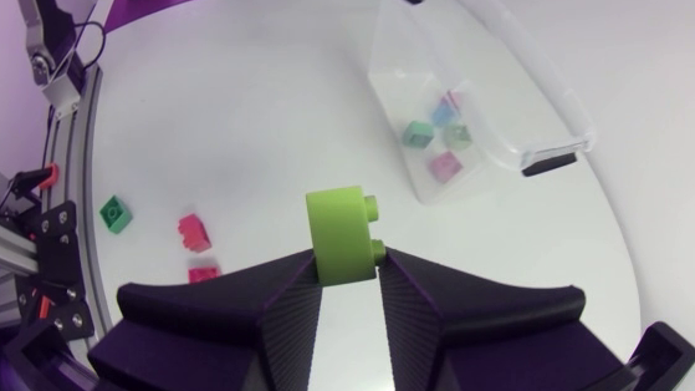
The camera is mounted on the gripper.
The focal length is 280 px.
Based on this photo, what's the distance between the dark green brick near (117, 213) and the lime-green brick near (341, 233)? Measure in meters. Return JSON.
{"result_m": 0.31}
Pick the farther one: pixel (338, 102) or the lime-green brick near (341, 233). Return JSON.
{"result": "pixel (338, 102)"}
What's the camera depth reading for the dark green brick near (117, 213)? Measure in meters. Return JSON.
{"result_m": 0.25}
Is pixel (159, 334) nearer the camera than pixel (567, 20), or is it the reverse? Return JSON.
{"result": "pixel (159, 334)"}
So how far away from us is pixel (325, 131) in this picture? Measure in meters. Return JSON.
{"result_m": 0.36}
